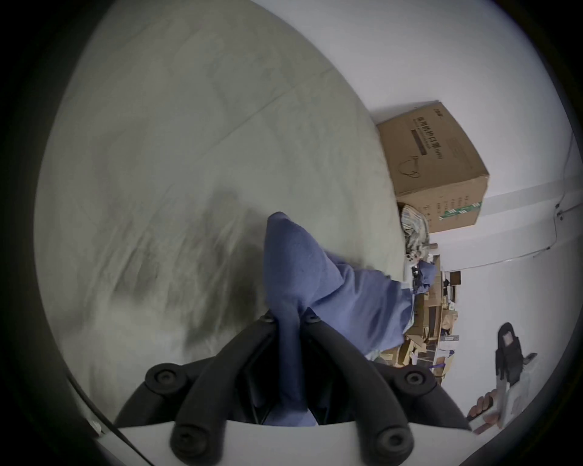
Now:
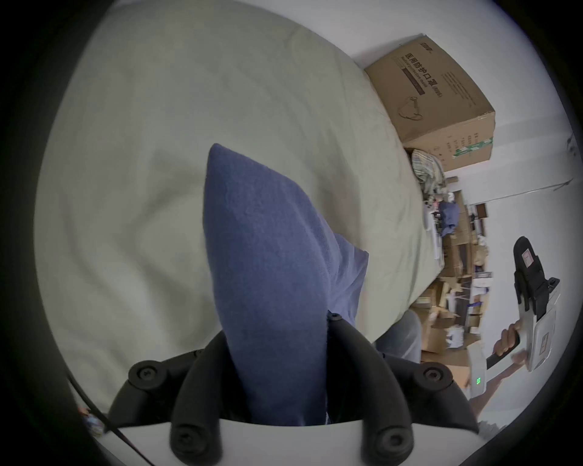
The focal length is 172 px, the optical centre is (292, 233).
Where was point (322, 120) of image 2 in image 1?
[335, 141]
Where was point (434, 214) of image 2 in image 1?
[413, 270]
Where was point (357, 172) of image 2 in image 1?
[357, 199]
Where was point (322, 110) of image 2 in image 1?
[337, 134]
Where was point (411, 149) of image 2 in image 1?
[402, 204]
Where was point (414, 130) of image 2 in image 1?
[409, 186]
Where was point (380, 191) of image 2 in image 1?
[372, 226]
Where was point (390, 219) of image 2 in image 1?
[377, 256]
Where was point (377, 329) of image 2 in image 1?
hidden
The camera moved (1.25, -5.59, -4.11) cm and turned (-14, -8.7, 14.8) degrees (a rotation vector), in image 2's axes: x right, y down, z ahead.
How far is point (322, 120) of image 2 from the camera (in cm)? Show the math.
Same point in image 1: (335, 141)
Lens distortion: too large to triangulate
Depth by eye ≈ 28.0 cm
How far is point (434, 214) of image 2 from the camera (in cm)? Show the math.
Same point in image 1: (413, 270)
Lens distortion: too large to triangulate
Depth by eye ≈ 68.2 cm
